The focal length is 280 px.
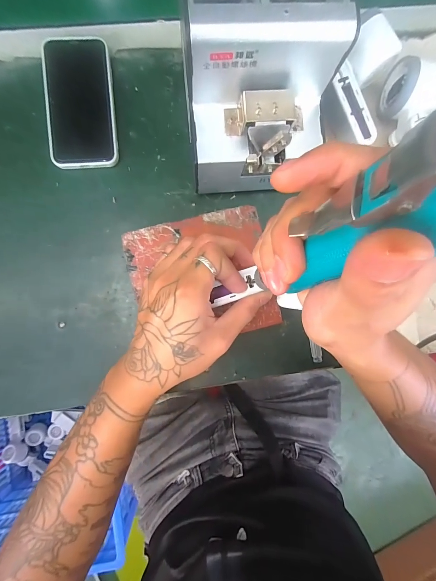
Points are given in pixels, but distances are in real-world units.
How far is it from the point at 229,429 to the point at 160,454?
0.406 feet

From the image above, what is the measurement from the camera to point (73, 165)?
12.51 inches

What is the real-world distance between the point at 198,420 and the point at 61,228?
0.357 m

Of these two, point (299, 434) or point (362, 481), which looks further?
point (362, 481)

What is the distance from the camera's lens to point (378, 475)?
1080mm

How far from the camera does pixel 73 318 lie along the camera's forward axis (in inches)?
12.51

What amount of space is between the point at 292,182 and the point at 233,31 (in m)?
0.158

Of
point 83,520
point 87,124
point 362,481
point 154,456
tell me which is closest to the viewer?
point 83,520

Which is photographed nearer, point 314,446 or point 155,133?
point 155,133

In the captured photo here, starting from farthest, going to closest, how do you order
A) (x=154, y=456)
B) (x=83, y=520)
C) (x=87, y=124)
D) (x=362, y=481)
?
(x=362, y=481) > (x=154, y=456) > (x=87, y=124) > (x=83, y=520)

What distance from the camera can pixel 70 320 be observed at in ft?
1.042

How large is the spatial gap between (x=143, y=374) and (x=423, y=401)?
22.1 cm

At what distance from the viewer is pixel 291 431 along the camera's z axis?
1.480 feet

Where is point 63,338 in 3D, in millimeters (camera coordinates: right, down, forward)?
(-176, 54, 316)

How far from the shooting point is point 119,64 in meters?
0.331

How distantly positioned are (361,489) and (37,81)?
4.874 feet

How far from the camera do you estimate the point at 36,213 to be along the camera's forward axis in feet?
1.044

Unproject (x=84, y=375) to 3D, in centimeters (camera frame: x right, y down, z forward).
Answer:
(-15.0, 9.5, 31.1)

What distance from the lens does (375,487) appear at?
42.36 inches

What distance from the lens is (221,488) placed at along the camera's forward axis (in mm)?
394

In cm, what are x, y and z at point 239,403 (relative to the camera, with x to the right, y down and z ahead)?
(3.7, 20.0, 49.0)

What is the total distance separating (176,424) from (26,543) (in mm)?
257
